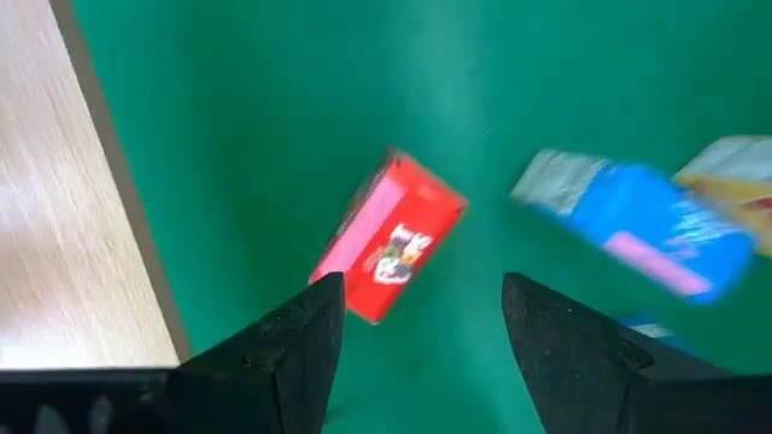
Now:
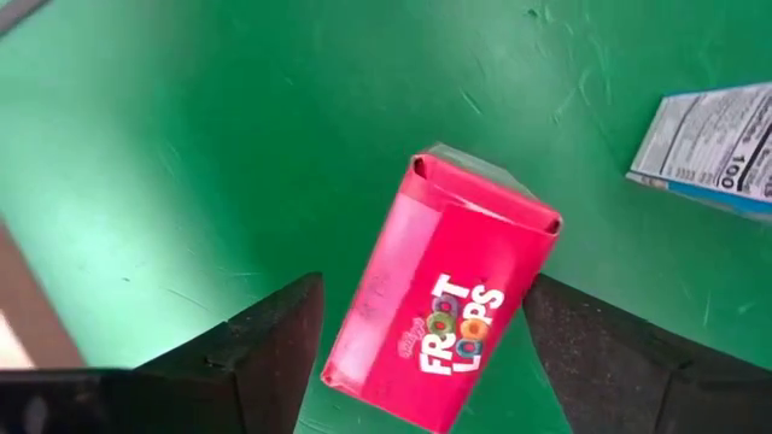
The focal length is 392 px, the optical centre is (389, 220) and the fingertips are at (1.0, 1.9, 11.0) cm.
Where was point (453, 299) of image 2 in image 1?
[402, 239]
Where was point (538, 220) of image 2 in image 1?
[454, 203]
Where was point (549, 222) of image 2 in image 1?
[460, 205]
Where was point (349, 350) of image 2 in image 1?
[333, 261]
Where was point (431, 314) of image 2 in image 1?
[388, 246]
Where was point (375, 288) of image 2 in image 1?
[358, 225]
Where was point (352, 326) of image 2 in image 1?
[339, 246]
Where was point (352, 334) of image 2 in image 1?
[337, 252]
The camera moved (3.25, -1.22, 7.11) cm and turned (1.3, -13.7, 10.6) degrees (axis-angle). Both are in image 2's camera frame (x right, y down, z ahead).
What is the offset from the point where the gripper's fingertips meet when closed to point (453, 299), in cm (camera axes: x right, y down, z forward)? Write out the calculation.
Same point in image 1: (402, 239)
Lens distortion: small
With the camera's turn undone = (402, 239) rotated by (-1.3, 13.7, -10.6) degrees = (502, 237)
Parallax in y = 237 - 299 = -62 px
Pixels from centre = 237 - 220 = 17 px
Depth = (focal length * move down - pixels from centre * move ahead) / parallax = (392 * (-1.22) - 17 * 7.11) / (-62) = (-478.24 - 120.87) / (-62) = -599.11 / (-62) = 9.7 cm
Right of the camera = (x - centre x) * depth / focal length = (453 - 389) * 9.7 / 392 = 1.6 cm
Down from the camera = (y - centre y) * depth / focal length = (299 - 220) * 9.7 / 392 = 2.0 cm
Offset = (right, down, depth) - fingertips = (1.6, 2.0, 9.7) - (1.0, 1.9, 11.0) = (0.6, 0.1, -1.3) cm
Between the fingers? yes
